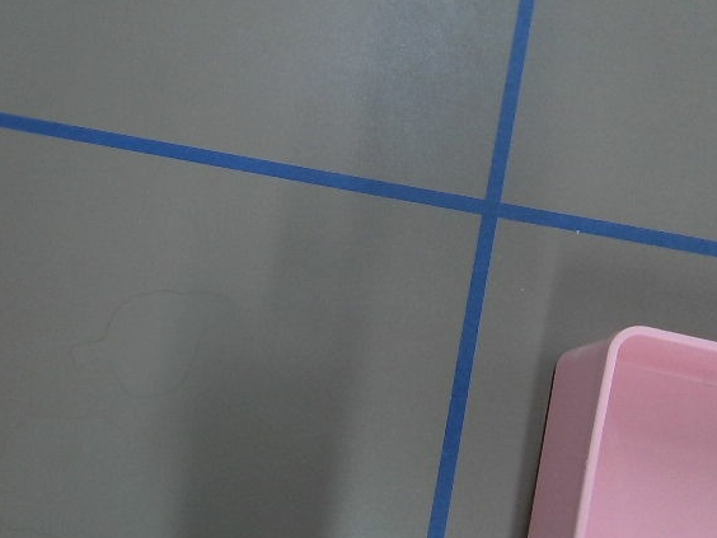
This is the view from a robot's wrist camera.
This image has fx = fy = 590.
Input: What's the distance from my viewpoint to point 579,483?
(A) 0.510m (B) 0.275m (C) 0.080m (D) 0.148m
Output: B
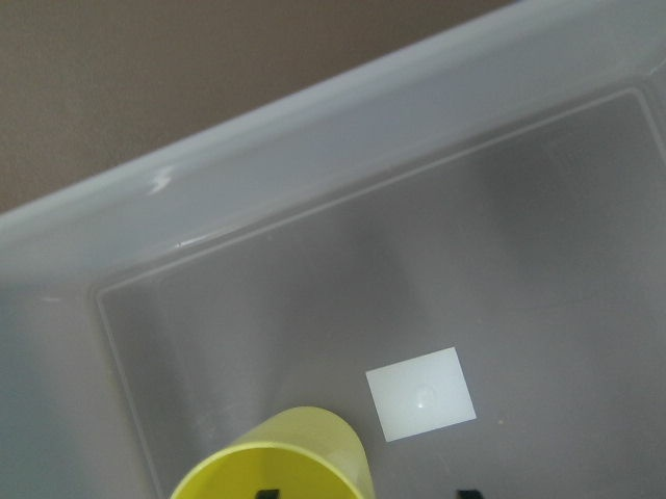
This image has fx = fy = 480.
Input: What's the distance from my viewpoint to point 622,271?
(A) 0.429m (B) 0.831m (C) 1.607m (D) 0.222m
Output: D
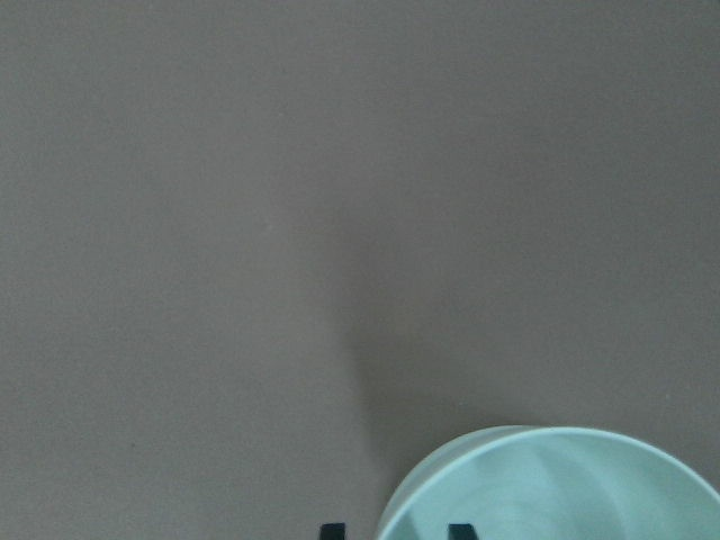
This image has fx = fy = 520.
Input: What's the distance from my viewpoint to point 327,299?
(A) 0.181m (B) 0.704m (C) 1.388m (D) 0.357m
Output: A
